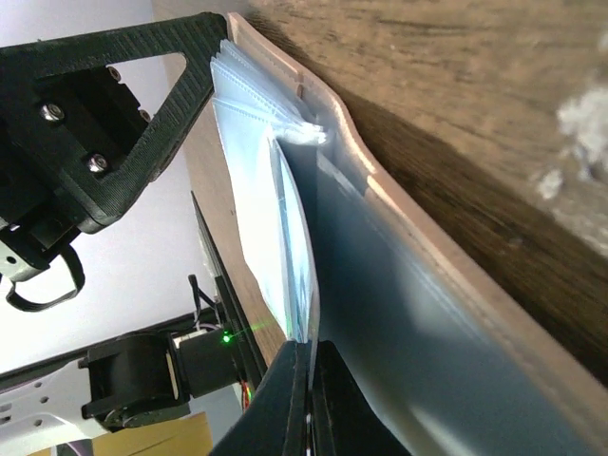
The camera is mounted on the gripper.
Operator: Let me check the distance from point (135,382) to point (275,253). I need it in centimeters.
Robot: I'd say 31 centimeters.
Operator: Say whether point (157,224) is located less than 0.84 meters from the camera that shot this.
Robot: Yes.
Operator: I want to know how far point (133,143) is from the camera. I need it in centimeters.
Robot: Point (133,143) sits about 16 centimeters away.
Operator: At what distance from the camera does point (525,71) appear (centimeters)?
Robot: Looks like 4 centimeters.
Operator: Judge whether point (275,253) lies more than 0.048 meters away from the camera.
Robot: Yes.
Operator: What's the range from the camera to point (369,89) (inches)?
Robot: Looks like 3 inches.
